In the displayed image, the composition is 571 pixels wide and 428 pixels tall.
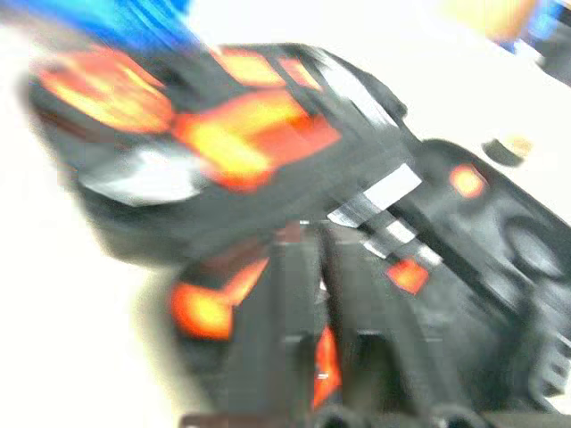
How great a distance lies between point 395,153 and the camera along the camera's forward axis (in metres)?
0.244

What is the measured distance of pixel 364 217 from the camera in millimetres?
195

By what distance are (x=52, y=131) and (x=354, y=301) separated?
0.593 feet

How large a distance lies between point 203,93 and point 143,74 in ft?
0.126

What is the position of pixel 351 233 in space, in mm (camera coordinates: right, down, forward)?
(17, 4, 86)

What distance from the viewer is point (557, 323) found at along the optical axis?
17.8 centimetres

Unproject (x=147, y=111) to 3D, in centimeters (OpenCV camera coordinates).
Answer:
(-7.5, -5.7, 19.3)

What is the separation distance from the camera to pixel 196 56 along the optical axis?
0.228 m

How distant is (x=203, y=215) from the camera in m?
0.163

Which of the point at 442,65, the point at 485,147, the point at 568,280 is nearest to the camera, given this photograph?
the point at 568,280

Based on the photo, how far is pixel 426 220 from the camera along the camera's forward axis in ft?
0.684

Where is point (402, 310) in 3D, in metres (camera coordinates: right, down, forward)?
(0.023, 0.018, 0.067)

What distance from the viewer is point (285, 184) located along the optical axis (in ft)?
0.617

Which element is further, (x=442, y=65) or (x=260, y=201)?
(x=442, y=65)

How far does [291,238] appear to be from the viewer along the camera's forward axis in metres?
0.084

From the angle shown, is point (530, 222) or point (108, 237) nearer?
point (108, 237)

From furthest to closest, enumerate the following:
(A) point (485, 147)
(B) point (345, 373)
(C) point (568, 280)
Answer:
(A) point (485, 147), (C) point (568, 280), (B) point (345, 373)

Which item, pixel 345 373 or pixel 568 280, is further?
pixel 568 280

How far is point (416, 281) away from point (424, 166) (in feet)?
0.330

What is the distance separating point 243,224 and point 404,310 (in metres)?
0.109

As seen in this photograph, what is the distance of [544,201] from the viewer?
0.964 ft

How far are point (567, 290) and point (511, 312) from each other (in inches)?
1.89

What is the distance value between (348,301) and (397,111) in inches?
9.97
